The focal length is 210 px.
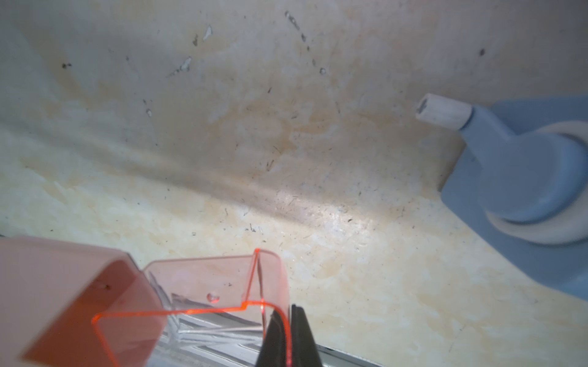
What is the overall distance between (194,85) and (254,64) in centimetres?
4.1

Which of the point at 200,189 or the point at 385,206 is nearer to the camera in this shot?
the point at 385,206

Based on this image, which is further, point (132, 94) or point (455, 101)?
point (132, 94)

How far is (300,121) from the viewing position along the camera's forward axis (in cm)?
12.5

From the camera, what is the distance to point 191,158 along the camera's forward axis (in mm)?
147

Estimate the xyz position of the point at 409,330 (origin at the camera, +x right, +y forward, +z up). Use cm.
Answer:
(9.9, 16.9, -10.3)

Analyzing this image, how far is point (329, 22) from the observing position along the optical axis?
0.347ft

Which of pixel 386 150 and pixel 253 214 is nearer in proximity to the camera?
pixel 386 150

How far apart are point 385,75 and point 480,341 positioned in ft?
0.653

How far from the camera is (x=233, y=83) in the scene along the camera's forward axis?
4.90 inches

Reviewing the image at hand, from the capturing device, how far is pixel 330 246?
15.3 cm

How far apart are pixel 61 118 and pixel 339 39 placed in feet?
0.671

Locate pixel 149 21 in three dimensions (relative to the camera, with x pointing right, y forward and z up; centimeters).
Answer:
(-8.2, 12.0, 9.5)

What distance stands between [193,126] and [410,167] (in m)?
0.141

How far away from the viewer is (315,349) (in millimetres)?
68

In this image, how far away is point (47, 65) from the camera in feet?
0.464

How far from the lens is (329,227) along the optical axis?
14.8 cm

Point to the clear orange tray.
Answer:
(207,286)
